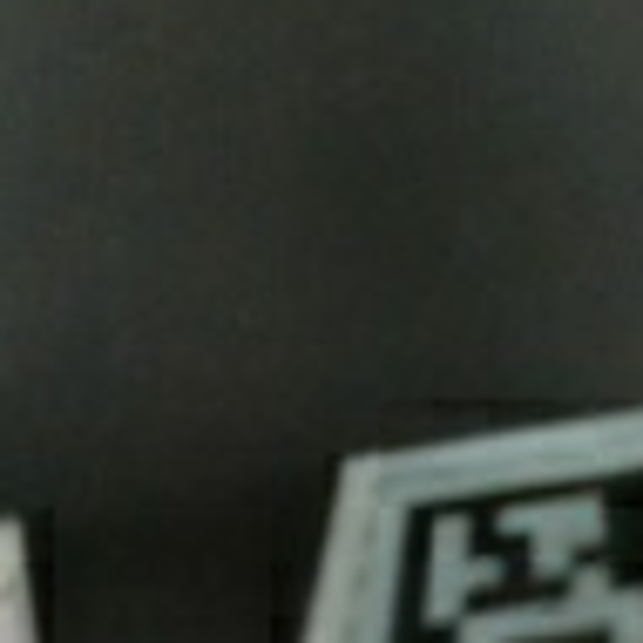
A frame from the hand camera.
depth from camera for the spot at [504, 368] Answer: 8.0cm
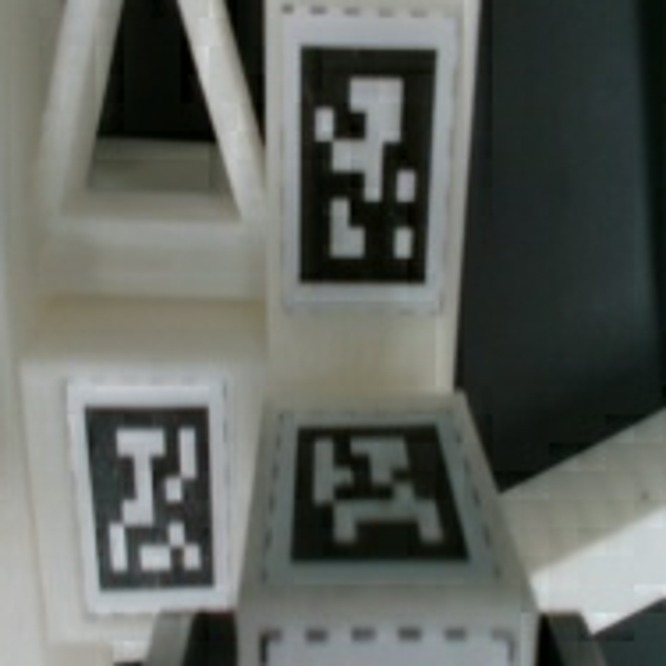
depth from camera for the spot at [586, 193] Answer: 18.5cm
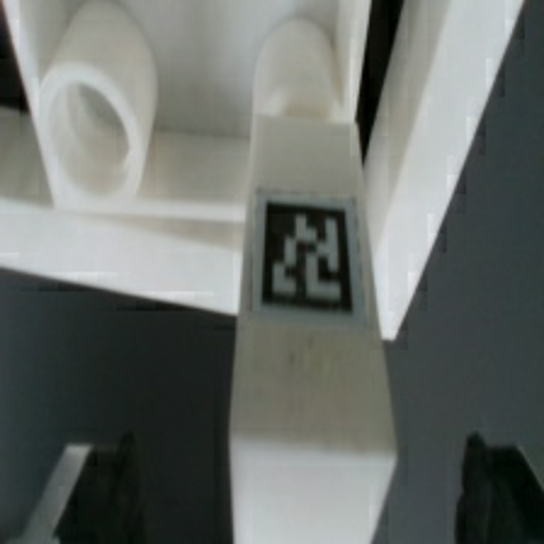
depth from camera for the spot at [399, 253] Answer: 14.6cm
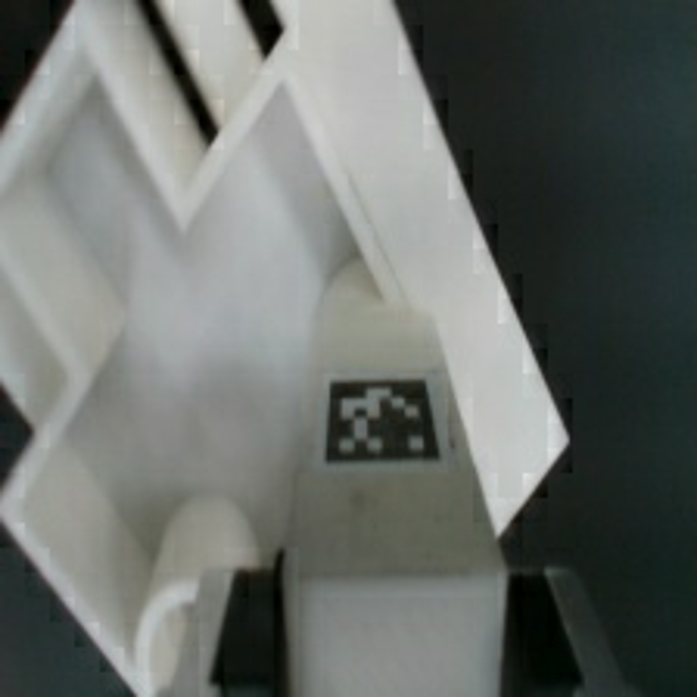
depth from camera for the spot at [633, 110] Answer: 14.8cm
